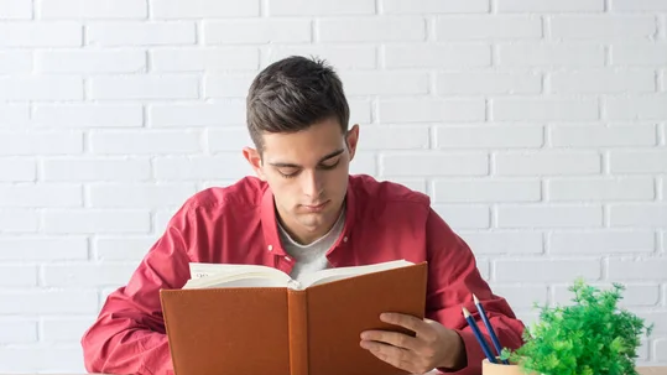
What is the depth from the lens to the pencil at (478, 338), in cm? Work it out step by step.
Edges: (463, 307), (493, 363)
True size across the view: about 8.3 cm
Apparent size = sqrt((493 - 463)^2 + (363 - 307)^2) = 64 px
Focal length: about 950 px
Distance from the camera = focal length * true size / apparent size = 950 * 8.3 / 64 = 123.2 cm
